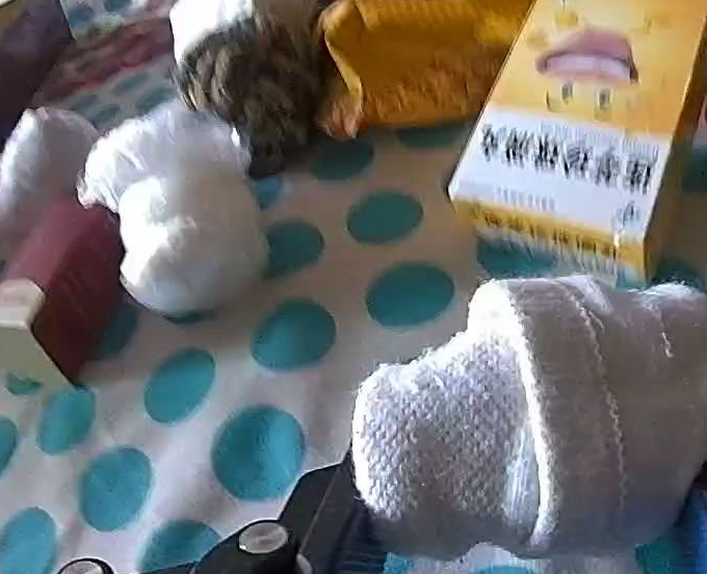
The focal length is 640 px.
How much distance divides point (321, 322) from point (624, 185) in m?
0.09

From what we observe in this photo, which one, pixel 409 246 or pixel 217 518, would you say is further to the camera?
pixel 409 246

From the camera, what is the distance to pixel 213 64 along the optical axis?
7.87 inches

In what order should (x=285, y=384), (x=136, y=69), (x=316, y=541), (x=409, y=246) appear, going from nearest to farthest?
1. (x=316, y=541)
2. (x=285, y=384)
3. (x=409, y=246)
4. (x=136, y=69)

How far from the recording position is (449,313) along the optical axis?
0.16 meters

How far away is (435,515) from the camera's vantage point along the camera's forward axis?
9.0 cm

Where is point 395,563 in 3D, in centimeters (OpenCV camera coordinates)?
(0.6, 5.5, 12.0)

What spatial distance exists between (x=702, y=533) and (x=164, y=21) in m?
0.43

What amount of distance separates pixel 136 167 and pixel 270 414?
0.08 meters

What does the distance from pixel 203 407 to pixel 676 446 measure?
0.12m

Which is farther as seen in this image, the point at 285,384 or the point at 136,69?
the point at 136,69

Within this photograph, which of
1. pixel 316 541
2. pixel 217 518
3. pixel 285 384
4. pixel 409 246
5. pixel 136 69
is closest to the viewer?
pixel 316 541

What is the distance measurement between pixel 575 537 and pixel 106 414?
5.20 inches

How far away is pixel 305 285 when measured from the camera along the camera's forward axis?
0.18 metres

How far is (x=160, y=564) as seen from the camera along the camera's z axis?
0.13 m

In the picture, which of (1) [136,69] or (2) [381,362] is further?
(1) [136,69]

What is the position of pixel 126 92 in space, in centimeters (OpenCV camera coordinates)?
(-13.1, -10.3, 33.1)

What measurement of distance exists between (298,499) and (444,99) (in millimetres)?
151

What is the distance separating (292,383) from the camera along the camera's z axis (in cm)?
16.0

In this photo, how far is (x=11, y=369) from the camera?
0.607ft

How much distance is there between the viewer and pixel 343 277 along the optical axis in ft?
0.60

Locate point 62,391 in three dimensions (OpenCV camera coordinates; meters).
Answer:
(-0.091, 0.032, 0.181)

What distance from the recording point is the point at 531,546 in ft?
0.29
